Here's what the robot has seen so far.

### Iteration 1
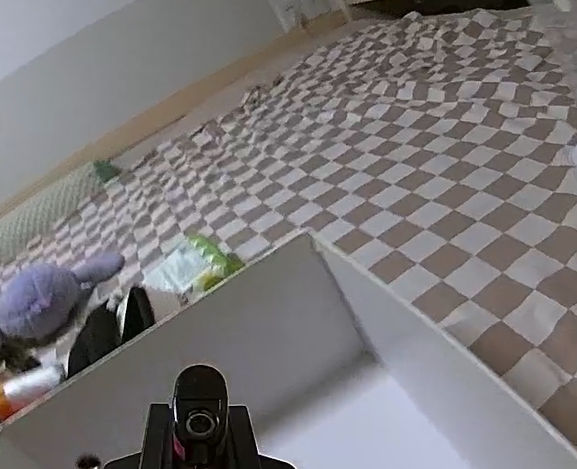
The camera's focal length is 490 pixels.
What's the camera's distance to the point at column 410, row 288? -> about 40.8 cm
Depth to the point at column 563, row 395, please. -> about 25.5 cm
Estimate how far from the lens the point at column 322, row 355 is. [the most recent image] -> about 34.3 cm

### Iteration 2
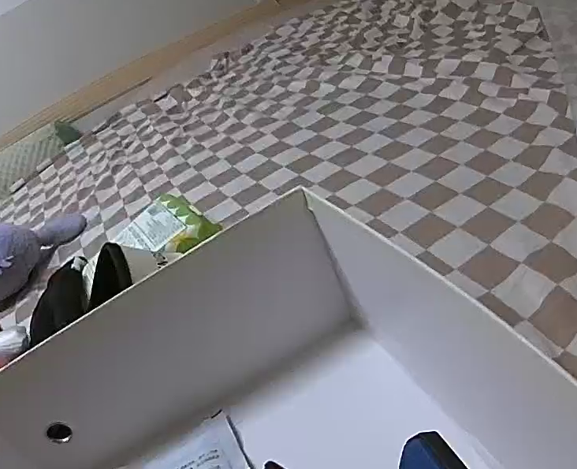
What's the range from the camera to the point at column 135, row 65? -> about 122.8 cm
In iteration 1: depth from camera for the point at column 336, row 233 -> about 53.6 cm
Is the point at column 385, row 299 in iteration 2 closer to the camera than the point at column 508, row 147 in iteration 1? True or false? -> true
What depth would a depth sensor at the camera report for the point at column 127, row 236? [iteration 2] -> about 49.3 cm
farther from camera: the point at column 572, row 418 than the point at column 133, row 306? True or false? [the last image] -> false
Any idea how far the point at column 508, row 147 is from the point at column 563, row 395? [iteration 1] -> about 34.4 cm
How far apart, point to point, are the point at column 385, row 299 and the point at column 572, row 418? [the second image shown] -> about 13.9 cm
